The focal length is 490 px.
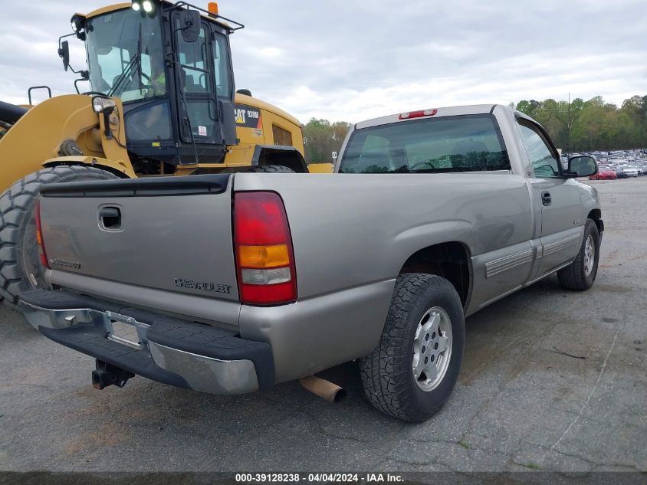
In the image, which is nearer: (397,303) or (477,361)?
(397,303)

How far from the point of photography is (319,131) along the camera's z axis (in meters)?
25.9

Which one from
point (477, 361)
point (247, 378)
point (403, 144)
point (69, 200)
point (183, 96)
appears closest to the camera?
point (247, 378)

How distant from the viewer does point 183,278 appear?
230 cm

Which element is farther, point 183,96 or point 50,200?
point 183,96

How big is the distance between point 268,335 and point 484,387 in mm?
1806

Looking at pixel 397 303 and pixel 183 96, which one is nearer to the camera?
pixel 397 303

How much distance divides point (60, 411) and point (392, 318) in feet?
7.09

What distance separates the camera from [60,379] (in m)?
3.54

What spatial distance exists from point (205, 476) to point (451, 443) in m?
1.26

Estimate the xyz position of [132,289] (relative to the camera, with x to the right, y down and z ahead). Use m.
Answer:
(-1.00, 0.24, 2.57)

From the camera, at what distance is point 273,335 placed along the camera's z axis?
6.69 ft

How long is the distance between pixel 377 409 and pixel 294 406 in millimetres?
602

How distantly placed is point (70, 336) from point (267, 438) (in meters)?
1.22

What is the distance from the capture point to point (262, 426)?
111 inches

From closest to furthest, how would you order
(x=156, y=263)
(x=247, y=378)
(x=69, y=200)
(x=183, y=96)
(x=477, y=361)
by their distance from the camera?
(x=247, y=378)
(x=156, y=263)
(x=69, y=200)
(x=477, y=361)
(x=183, y=96)

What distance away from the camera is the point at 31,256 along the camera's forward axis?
4.24 meters

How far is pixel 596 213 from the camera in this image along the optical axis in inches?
220

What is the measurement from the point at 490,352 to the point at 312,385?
6.10ft

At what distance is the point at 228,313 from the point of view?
213 centimetres

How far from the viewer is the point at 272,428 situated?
2799mm

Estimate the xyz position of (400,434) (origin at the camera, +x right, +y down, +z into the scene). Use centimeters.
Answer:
(42, 105, 268)

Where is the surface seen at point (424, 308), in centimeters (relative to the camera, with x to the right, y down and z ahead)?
(55, 36, 268)
